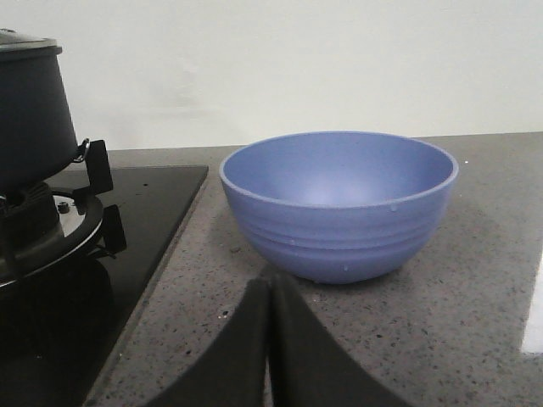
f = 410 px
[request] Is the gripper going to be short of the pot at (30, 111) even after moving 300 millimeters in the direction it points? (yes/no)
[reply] no
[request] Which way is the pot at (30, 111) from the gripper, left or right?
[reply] The pot at (30, 111) lies to the gripper's left.
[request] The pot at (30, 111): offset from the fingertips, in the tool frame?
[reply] It's 156 millimeters left, 26 millimeters up and 176 millimeters forward in the gripper's frame.
